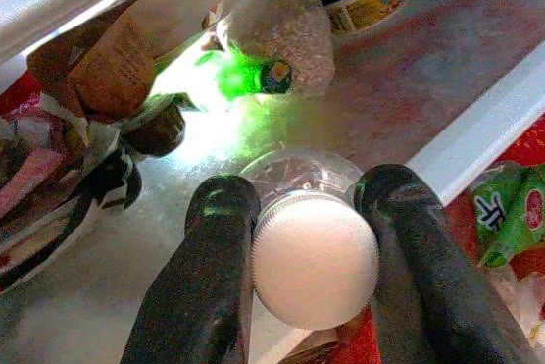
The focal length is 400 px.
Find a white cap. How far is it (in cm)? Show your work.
Location: (314, 257)
Edge pixels: (311, 329), (318, 193)
Size in the image = sqrt((318 - 311)**2 + (329 - 193)**2) = 136 px
Actual size ~ 2.9 cm
Distance from the camera = focal length * actual size / size in the image = 400 * 2.9 / 136 = 8.5 cm
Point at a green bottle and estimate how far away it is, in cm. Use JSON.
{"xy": [249, 76], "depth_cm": 32.8}
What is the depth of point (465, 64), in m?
0.268
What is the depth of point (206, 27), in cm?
33.5
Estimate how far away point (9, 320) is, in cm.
27.5
